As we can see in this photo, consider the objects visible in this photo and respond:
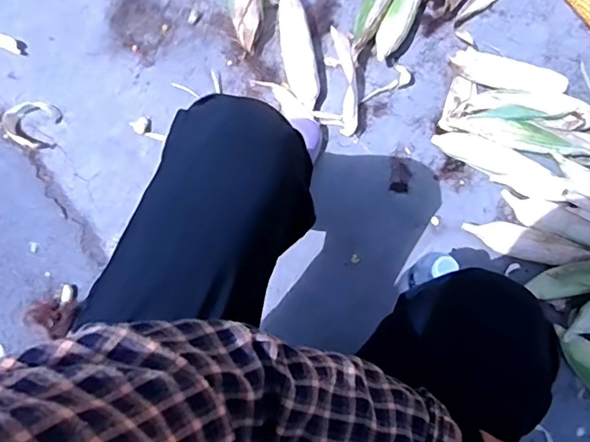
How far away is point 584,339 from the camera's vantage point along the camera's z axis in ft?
2.579

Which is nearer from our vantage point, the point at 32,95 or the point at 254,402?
the point at 254,402

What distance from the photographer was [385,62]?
3.128ft

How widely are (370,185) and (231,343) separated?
0.629 m

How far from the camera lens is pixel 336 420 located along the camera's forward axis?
1.102 ft

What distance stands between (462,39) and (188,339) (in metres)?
0.835

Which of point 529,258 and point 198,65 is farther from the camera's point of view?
point 198,65

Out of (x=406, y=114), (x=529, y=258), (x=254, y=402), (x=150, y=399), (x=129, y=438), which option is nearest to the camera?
(x=129, y=438)

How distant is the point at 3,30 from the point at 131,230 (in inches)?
29.31

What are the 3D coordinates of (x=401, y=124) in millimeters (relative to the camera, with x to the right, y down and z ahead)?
(187, -167, 929)

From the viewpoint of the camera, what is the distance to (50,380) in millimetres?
238

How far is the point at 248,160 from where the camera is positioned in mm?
471

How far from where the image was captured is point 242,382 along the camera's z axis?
299 millimetres

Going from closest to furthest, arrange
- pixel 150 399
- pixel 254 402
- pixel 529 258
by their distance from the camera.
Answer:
pixel 150 399
pixel 254 402
pixel 529 258

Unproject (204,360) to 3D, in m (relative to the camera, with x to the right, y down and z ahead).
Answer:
(-0.047, 0.075, 0.293)

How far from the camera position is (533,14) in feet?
3.142

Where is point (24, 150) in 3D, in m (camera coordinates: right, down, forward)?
(-0.455, -0.118, 0.976)

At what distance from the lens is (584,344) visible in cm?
78.3

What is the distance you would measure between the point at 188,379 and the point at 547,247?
716 mm

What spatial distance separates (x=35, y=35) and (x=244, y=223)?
770 mm

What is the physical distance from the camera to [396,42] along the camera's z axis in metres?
0.928

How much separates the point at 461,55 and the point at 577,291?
43.8 cm

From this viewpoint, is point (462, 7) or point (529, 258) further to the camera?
point (462, 7)
